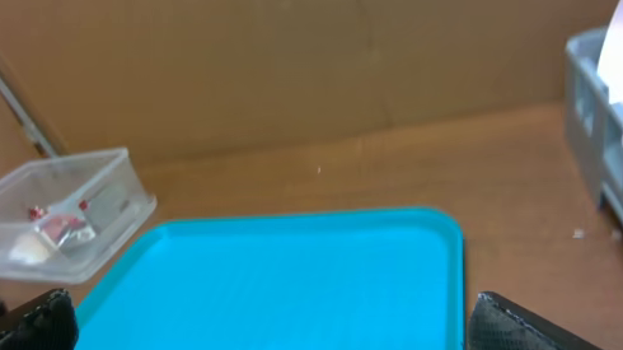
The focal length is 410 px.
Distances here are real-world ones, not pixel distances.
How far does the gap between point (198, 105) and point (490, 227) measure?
0.508 metres

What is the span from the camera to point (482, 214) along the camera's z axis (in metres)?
0.426

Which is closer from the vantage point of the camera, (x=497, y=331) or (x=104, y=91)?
(x=497, y=331)

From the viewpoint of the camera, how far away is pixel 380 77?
1.983ft

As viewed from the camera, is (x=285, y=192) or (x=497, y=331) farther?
(x=285, y=192)

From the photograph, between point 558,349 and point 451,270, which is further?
point 451,270

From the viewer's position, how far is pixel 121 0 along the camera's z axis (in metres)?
0.634

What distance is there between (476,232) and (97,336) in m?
0.408

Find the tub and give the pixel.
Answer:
(47, 220)

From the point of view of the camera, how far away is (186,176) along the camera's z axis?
732 mm

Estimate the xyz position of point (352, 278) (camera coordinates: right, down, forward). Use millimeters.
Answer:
(38, 98, 401)

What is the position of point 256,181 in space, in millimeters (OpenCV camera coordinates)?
(-87, 10, 635)

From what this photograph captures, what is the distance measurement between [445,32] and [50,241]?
58.7cm

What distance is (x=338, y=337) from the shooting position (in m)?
0.349

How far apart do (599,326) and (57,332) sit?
336mm

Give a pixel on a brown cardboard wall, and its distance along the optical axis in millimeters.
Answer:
(251,36), 617 millimeters

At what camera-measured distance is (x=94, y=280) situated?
530 millimetres

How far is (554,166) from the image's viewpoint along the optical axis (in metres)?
0.456

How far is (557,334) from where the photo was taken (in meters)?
0.076
